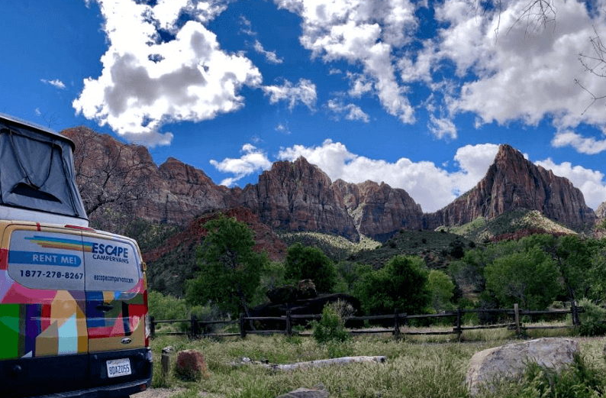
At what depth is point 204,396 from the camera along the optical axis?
7.50 metres

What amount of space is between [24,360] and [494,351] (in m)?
5.37

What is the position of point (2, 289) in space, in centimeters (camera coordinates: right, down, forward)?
(-305, 92, 437)

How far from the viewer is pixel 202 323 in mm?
25846

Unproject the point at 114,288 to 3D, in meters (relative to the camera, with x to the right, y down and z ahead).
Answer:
(-2.38, 1.13, 5.40)

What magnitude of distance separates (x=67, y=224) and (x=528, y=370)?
6063 mm

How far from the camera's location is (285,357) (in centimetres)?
1213

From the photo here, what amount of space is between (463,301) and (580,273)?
11.7m

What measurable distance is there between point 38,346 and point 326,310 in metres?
12.4

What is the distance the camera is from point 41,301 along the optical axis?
4621 millimetres

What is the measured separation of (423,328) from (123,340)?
1922 cm

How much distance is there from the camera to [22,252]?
4.65 meters

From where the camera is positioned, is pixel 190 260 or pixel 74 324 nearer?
pixel 74 324

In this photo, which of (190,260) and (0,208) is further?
(190,260)

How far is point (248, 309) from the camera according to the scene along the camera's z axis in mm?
31112

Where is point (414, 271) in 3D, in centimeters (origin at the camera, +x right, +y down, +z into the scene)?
(814, 532, 3116)

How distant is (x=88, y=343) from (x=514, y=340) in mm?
15006

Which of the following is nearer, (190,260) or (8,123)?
(8,123)

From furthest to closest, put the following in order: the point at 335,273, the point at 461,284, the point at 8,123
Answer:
the point at 461,284, the point at 335,273, the point at 8,123

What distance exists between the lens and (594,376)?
5.01 metres

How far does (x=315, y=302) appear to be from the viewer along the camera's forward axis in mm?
30879

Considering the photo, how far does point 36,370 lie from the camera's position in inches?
176

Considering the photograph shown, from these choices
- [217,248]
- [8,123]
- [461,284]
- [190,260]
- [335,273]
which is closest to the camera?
[8,123]
